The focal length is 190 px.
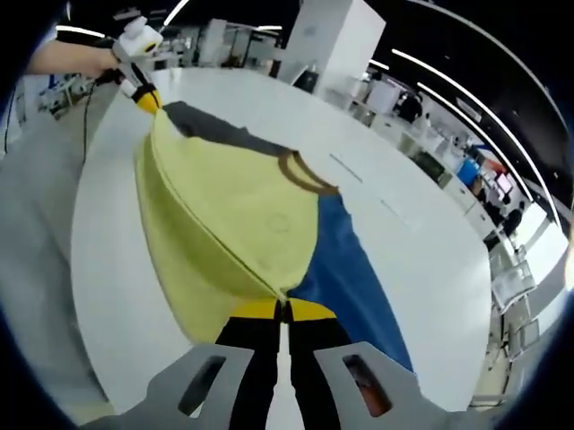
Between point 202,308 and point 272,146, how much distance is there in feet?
1.151

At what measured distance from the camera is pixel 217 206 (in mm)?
249

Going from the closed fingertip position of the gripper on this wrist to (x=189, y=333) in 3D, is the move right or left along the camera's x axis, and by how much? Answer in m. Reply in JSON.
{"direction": "left", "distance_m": 0.099}

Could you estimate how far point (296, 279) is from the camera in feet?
0.670

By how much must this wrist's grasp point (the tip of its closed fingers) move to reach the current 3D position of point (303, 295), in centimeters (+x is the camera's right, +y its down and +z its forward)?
(1.1, 3.4, 7.1)

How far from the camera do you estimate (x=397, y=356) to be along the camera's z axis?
163 millimetres

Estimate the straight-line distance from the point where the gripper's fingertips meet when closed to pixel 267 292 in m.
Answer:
0.023

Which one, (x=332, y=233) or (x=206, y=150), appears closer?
(x=332, y=233)

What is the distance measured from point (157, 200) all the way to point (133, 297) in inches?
5.02

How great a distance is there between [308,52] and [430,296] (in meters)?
3.320

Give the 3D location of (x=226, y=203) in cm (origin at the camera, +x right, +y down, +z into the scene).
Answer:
(-7.9, -1.6, 25.7)

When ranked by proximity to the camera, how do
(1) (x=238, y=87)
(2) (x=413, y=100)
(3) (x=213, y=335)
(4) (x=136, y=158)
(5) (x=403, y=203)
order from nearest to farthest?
(3) (x=213, y=335) < (4) (x=136, y=158) < (5) (x=403, y=203) < (1) (x=238, y=87) < (2) (x=413, y=100)

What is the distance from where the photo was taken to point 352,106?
2.703m

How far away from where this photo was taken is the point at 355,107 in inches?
104.85

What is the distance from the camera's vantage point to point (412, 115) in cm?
315.0

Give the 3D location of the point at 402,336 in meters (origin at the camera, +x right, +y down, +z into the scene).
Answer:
(0.165, 0.168, 0.185)

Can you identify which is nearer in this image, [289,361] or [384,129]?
[289,361]

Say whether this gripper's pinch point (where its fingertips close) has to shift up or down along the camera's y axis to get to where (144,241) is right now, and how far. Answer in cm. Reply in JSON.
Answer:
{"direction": "up", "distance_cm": 2.4}

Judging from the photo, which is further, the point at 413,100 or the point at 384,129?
the point at 413,100

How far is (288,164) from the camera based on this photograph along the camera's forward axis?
367 millimetres

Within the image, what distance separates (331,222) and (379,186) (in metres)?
0.243

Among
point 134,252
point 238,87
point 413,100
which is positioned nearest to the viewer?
point 134,252

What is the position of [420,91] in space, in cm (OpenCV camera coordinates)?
(483.6, -437.4, 433.0)

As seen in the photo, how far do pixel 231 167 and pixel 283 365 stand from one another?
30.0 cm

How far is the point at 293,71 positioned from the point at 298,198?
5.294 feet

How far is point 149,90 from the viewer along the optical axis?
0.716 ft

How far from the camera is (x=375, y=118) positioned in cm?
194.0
